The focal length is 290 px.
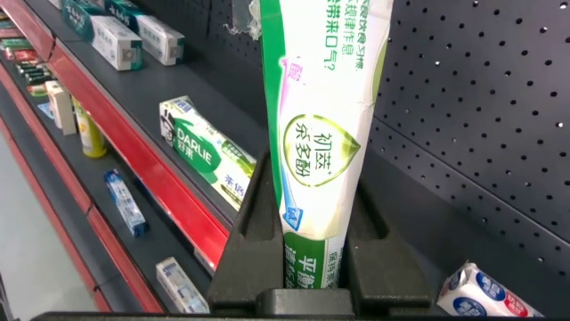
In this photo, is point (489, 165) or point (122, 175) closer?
point (489, 165)

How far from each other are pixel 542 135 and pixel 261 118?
0.363 metres

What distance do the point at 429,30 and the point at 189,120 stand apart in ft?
1.063

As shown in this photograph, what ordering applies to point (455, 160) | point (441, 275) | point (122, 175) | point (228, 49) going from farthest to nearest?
point (122, 175)
point (228, 49)
point (455, 160)
point (441, 275)

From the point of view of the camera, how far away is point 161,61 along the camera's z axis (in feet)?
1.683

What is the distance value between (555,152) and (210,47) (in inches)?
23.27

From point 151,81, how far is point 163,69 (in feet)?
0.165

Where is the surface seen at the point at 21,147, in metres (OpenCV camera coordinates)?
(-0.972, -0.040, 1.083)

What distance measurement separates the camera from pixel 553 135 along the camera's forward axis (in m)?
0.330

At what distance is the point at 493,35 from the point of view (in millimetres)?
334

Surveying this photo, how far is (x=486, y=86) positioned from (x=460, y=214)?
0.181 meters

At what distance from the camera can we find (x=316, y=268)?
0.245ft

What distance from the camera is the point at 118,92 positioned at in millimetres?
415

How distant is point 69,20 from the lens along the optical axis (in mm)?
537

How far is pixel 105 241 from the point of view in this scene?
708 millimetres

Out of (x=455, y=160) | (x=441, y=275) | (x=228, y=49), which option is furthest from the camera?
(x=228, y=49)

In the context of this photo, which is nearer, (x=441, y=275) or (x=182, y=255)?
(x=441, y=275)

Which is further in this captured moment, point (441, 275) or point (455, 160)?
point (455, 160)

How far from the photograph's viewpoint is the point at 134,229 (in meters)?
0.693

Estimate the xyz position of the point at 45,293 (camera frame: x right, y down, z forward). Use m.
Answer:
(-0.791, 0.456, 0.971)

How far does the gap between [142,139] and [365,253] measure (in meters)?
0.356

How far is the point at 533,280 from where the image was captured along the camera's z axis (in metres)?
0.361

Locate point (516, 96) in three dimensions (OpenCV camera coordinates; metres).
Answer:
(0.277, -0.073, 0.339)
